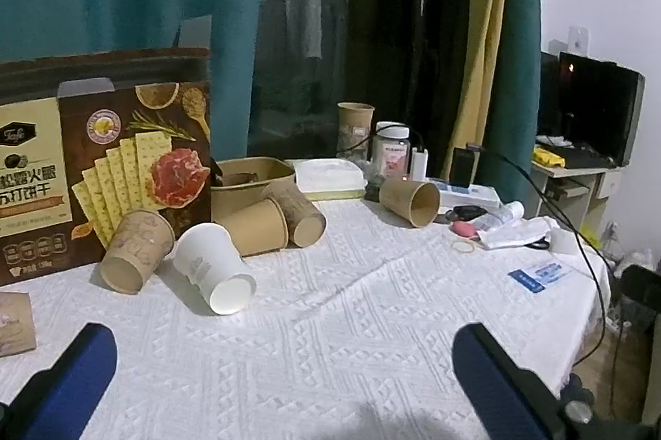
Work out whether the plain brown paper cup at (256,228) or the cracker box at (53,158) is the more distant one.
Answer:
That's the plain brown paper cup.
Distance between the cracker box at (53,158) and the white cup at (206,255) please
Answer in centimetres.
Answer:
Estimated: 20.9 cm.
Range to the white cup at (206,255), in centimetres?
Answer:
Approximately 40.3 cm.
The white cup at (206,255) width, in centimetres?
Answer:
My estimate is 5.5 cm.
